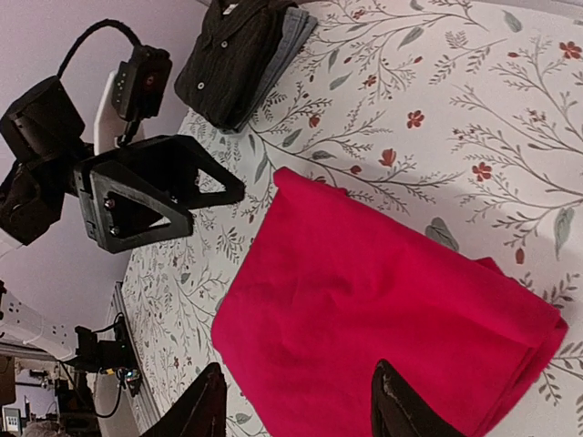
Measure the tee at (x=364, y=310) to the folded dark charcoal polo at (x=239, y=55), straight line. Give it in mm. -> 355 millimetres
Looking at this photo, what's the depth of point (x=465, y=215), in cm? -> 19.1 centimetres
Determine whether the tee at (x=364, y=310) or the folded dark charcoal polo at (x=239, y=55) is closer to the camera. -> the tee
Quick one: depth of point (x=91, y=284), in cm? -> 68.6 centimetres
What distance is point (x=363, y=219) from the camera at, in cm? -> 20.2 centimetres
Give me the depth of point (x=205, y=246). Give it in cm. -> 42.0 centimetres
